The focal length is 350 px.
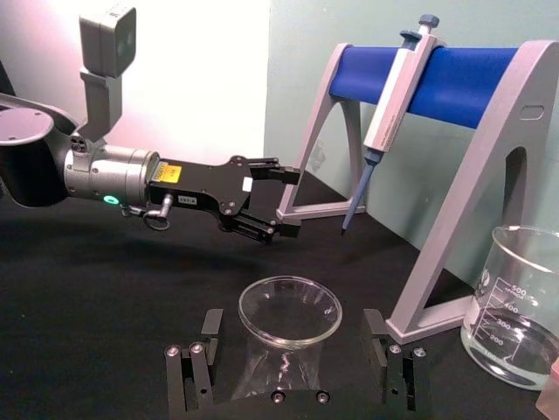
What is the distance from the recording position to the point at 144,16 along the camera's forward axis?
85.2 centimetres

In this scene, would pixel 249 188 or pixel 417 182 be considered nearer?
pixel 249 188

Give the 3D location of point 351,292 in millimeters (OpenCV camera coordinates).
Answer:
(87, 96, 401)

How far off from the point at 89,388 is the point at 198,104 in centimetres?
84.4

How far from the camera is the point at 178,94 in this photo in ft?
3.126

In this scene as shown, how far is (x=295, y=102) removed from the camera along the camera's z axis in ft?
2.775

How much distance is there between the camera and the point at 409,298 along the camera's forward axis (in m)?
0.327

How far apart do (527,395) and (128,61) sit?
16.76 inches

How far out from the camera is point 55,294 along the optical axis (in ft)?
1.181

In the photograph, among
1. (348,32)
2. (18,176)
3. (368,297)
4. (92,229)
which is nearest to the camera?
(18,176)

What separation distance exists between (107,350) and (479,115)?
1.249 ft

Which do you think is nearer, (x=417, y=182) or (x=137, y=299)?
(x=137, y=299)

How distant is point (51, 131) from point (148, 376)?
0.759 feet

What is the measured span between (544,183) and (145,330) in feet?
1.375

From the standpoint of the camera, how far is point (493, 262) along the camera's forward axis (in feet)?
0.966

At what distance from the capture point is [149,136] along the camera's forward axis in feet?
3.224

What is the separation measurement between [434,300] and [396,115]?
0.217 m

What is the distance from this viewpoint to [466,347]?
1.070ft

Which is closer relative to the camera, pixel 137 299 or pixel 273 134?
pixel 137 299

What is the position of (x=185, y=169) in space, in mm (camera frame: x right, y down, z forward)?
(-91, -41, 341)

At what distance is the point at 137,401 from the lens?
258mm

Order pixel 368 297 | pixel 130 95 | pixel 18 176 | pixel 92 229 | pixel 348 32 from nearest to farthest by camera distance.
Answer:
pixel 18 176, pixel 368 297, pixel 92 229, pixel 348 32, pixel 130 95

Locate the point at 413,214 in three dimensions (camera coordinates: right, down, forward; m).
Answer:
(0.207, 0.007, 0.521)
